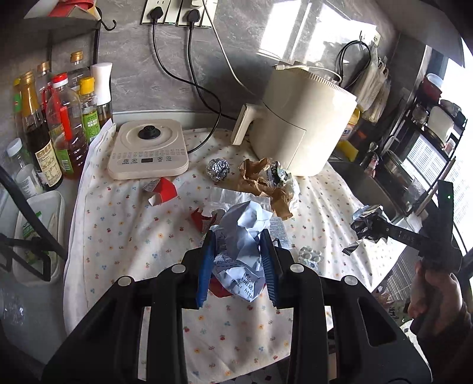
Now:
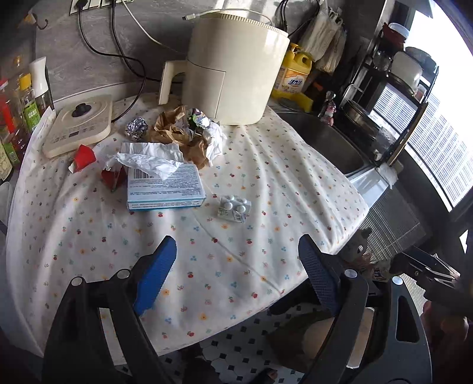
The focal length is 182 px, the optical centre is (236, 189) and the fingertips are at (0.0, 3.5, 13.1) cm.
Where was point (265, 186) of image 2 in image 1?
[328, 238]
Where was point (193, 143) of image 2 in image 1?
[275, 196]
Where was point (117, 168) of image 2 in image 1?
[214, 215]
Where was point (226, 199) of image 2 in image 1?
[307, 251]
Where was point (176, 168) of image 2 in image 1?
[269, 221]
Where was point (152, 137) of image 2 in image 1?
[239, 184]
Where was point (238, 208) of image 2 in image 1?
[315, 258]
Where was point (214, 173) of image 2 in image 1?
[291, 224]
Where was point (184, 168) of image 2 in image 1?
[273, 221]
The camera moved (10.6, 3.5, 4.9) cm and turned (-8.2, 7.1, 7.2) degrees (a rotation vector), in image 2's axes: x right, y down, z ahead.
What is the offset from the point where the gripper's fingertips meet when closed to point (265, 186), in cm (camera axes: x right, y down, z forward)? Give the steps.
In image 1: (328, 238)
Lens distortion: too large to triangulate
Depth ≈ 31.5 cm
Right of the camera = (x - centre x) * depth / focal length = (265 - 236) * 31.5 / 182 = 5.0 cm
Down from the camera = (y - centre y) * depth / focal length = (186 - 189) * 31.5 / 182 = -0.5 cm
From the fingertips = (right, down, depth) - fingertips = (5.0, -0.5, 31.5) - (0.0, 3.5, 13.1) = (5.0, -4.0, 18.4) cm
Is that point where the fingertips would close? no
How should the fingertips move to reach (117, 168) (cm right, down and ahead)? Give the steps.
In image 1: (214, 215)
Lens distortion: too large to triangulate
Depth ≈ 22.9 cm
Right of the camera ≈ -17.7 cm
Down from the camera ≈ -3.1 cm
From the fingertips = (right, down, depth) - fingertips = (-17.7, -3.1, 22.9) - (0.0, 3.5, 13.1) = (-17.7, -6.6, 9.8) cm
Is that point where the fingertips would close? no
